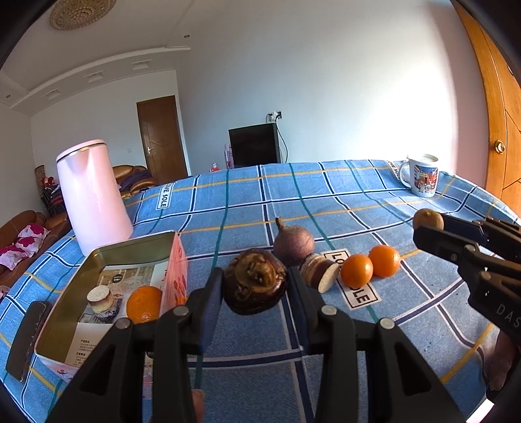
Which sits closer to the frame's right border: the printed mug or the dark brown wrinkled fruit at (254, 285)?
the printed mug
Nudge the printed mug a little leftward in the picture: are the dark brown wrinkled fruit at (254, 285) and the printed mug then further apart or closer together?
closer together
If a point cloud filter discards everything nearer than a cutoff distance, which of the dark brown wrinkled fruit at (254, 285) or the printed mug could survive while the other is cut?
the printed mug
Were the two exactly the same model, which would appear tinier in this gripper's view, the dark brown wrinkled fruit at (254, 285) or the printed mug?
the printed mug
